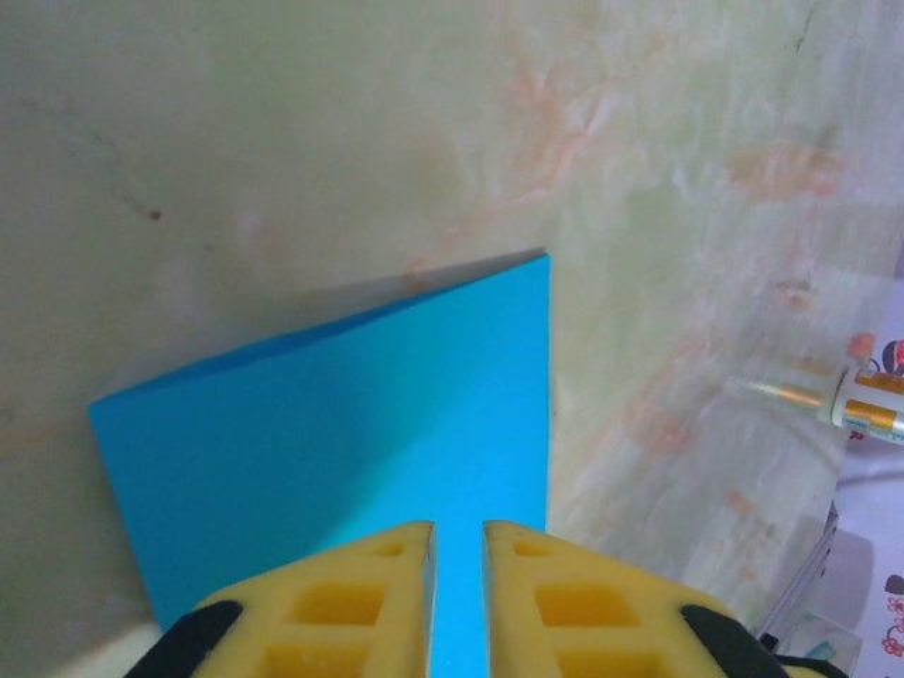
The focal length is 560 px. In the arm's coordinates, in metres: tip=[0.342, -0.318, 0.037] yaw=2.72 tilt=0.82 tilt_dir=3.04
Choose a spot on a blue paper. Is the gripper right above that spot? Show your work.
Blue paper: at (284, 448)
Where the gripper would land: (382, 467)
Offset right in the image ≈ -0.021 m
Offset up in the image ≈ 0.012 m
Image right, in the arm's axes = (cos(yaw), sin(yaw)) = (cos(2.72), sin(2.72)) = (-0.912, 0.409)
Image up, in the arm's axes = (-sin(yaw), cos(yaw)) = (-0.409, -0.912)
Move = offset right × image right + offset up × image up = -0.021 × (-0.912, 0.409) + 0.012 × (-0.409, -0.912) = (0.014, -0.020) m
Goal = tip + move = (0.342, -0.318) + (0.014, -0.020) = (0.356, -0.338) m
Distance to move = √(0.014² + (-0.020)²) = 0.024 m
Lined up (within 0.02 m)? 0.024 ≥ 0.02, so no
